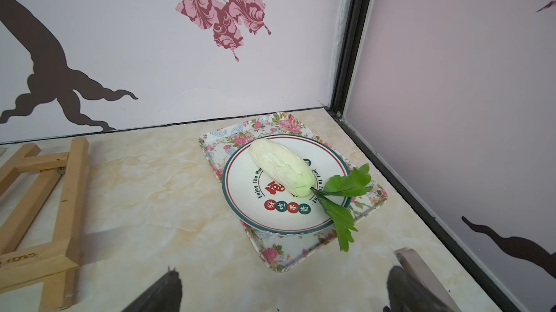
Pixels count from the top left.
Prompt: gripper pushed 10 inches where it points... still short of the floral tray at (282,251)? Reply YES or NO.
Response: NO

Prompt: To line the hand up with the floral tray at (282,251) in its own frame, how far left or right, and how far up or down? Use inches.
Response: left 0.2 / down 5.0

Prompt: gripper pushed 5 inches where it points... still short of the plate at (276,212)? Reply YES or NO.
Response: YES

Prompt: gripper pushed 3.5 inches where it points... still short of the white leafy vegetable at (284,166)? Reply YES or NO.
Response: YES

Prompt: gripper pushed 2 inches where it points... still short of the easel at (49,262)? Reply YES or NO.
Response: YES

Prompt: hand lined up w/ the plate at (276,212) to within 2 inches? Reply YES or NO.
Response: NO

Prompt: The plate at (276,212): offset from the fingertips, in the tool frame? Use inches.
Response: left 0.6 / down 4.4 / forward 7.2

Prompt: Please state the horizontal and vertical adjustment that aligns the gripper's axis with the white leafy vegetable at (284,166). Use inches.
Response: left 0.1 / down 2.5

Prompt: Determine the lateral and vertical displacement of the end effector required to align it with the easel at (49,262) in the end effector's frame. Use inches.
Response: left 9.2 / down 3.6

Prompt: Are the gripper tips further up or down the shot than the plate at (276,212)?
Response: down

